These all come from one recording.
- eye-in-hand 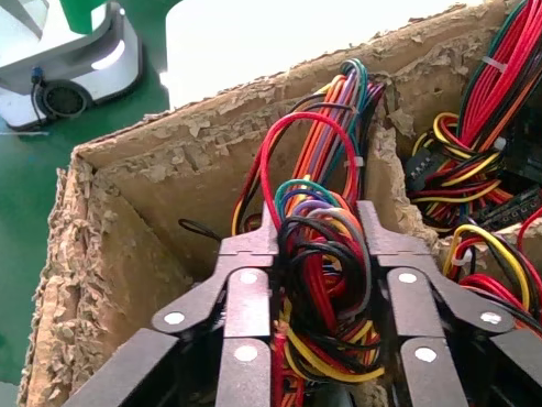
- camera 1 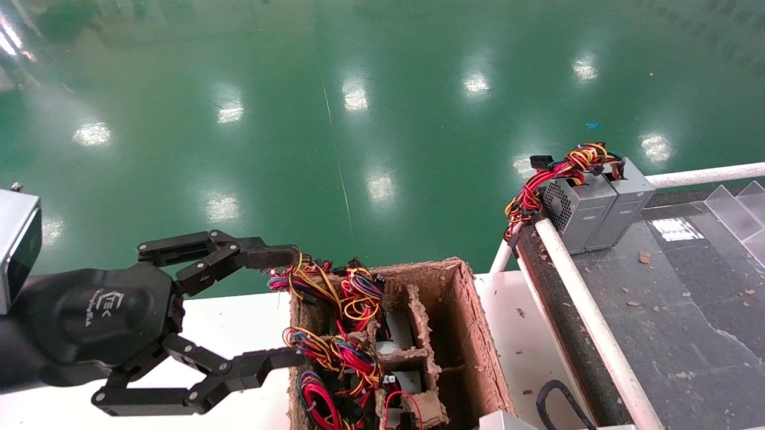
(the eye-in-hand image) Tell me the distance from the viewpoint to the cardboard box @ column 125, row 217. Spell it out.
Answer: Twenty-five centimetres
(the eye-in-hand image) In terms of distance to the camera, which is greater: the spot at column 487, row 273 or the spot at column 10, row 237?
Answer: The spot at column 10, row 237
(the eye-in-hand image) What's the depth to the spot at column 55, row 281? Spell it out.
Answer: Eighteen centimetres
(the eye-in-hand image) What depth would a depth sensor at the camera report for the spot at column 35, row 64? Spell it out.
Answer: One hundred sixty-eight centimetres
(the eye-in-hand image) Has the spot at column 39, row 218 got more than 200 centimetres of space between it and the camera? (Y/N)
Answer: N
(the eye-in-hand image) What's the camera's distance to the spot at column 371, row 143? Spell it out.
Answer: Twenty-three centimetres
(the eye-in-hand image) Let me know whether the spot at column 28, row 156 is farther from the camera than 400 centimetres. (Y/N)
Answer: N
